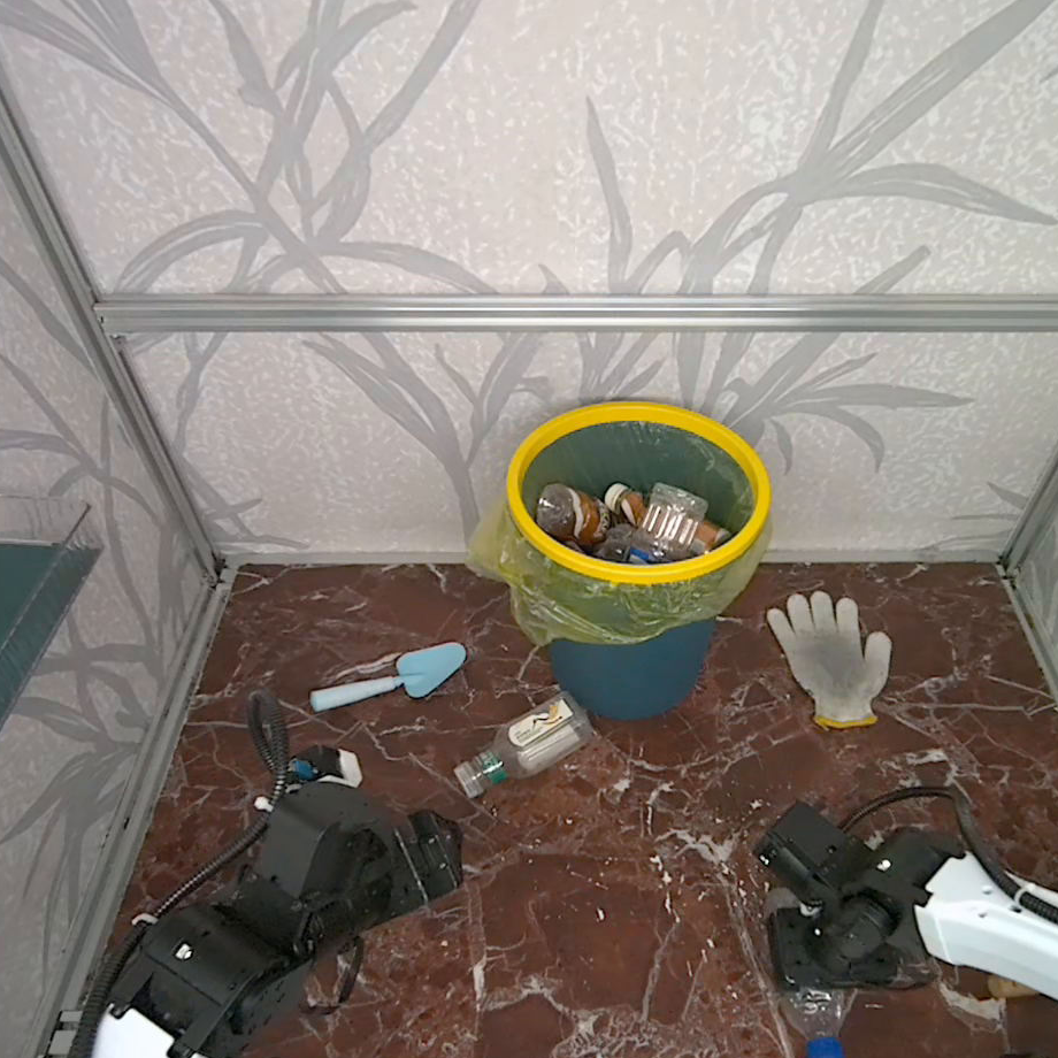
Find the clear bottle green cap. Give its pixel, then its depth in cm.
(526, 741), 98.4 cm
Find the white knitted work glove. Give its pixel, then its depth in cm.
(844, 667), 110.5 cm
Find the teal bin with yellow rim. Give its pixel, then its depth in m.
(634, 681), 1.105 m
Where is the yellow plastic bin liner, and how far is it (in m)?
(554, 603), 0.880 m
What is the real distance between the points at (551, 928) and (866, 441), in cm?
75.2
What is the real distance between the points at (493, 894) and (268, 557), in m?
0.651
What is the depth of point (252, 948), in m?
0.491
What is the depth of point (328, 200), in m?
0.898
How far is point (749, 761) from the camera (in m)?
1.027
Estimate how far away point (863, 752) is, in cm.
103.9
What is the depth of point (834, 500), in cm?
122.0
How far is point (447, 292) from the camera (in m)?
0.974
